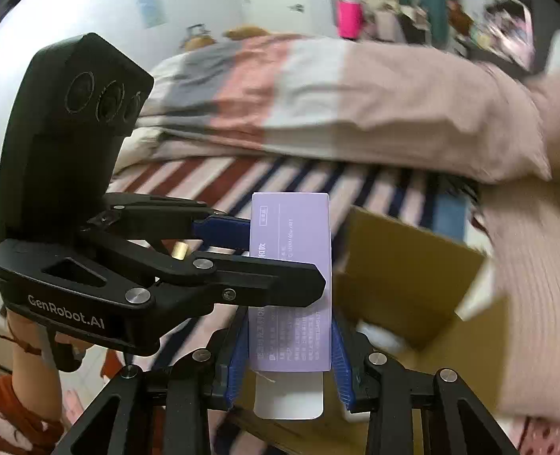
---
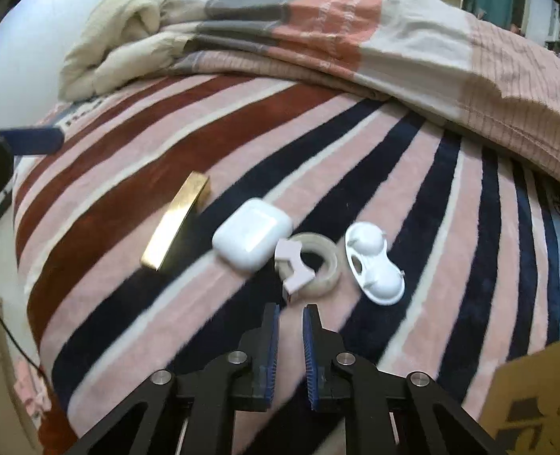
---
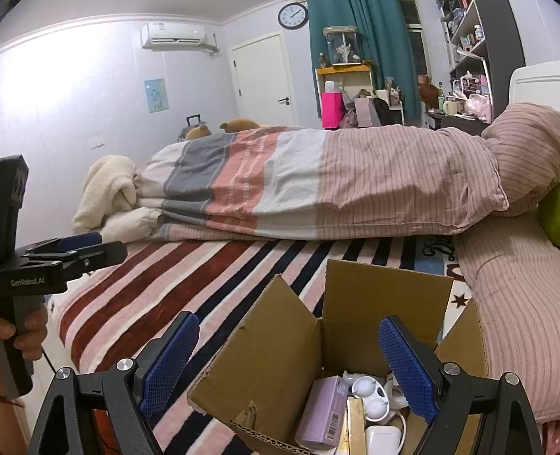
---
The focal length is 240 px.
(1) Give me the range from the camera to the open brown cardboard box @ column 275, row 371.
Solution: Roughly 0.190 m.
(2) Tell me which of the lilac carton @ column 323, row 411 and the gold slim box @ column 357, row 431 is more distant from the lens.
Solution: The lilac carton.
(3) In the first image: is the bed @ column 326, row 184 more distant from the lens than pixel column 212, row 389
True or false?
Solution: True.
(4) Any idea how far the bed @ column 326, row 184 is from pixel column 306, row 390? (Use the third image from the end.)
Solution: Roughly 0.428 m.
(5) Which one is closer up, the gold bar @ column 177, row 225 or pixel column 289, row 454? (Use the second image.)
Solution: Pixel column 289, row 454.
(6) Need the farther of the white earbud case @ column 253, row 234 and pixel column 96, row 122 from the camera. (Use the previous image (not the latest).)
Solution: Pixel column 96, row 122.
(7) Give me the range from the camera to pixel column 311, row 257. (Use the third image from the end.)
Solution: Roughly 0.108 m.
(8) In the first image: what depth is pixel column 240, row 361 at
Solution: Roughly 0.080 m.
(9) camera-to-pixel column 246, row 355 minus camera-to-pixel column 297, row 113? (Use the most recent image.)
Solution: Roughly -2.833 m.
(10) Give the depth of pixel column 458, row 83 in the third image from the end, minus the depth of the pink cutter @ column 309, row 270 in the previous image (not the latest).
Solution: 0.156 m.
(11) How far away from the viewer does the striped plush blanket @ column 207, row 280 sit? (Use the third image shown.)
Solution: Roughly 0.529 m.
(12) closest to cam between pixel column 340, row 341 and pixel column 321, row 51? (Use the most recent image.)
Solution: Pixel column 340, row 341.
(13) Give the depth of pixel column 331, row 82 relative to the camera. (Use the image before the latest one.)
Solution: Roughly 0.346 m.
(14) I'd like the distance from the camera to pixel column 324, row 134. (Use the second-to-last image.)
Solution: Roughly 0.262 m.
